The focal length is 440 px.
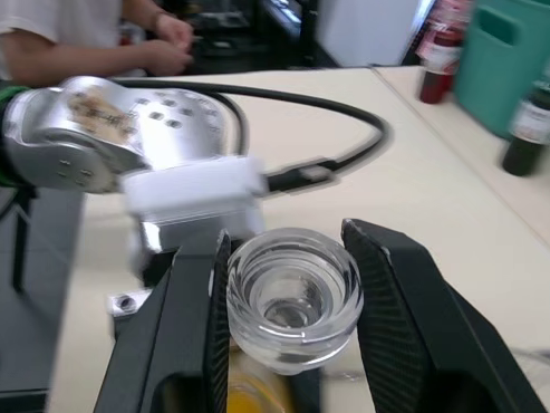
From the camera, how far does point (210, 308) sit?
2.61 inches

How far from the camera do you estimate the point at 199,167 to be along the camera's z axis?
160 mm

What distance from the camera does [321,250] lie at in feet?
0.31

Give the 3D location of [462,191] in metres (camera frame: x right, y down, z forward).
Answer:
(0.186, -0.015, 0.446)

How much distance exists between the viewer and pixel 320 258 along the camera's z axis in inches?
3.70

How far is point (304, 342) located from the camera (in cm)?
8.2

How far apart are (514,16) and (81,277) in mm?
492

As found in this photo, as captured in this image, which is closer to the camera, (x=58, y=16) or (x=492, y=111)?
(x=492, y=111)

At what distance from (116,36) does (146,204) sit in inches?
36.80

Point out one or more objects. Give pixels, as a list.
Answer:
- clear glass stopper (292, 297)

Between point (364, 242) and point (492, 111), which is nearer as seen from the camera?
point (364, 242)

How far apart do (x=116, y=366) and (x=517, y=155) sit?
490mm

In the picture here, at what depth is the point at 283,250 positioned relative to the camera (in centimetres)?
9.7

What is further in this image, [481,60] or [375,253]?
[481,60]

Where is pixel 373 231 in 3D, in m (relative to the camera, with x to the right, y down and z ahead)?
(0.019, 0.005, 0.089)

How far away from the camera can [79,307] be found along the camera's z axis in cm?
29.9

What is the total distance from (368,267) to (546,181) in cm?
46.8

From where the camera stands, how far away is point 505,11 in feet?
1.58
